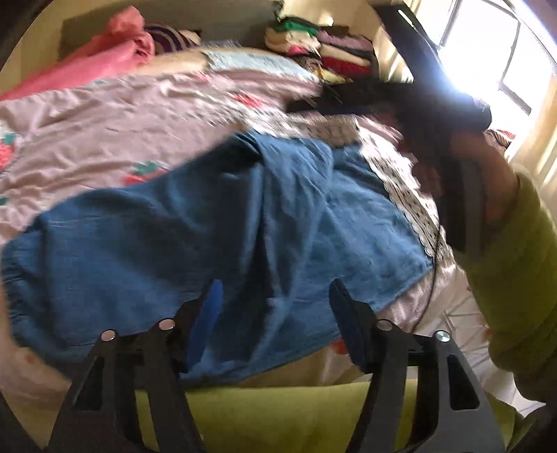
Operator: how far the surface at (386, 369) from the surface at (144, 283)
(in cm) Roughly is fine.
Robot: 15 cm
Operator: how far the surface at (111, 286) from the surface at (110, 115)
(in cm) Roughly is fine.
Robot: 31 cm
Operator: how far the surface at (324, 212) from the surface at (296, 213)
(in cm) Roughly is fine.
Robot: 4 cm
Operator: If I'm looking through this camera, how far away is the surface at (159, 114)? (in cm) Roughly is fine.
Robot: 27 cm
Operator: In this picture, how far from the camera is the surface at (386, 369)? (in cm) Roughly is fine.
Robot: 5 cm
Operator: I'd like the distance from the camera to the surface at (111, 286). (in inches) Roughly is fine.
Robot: 4 in
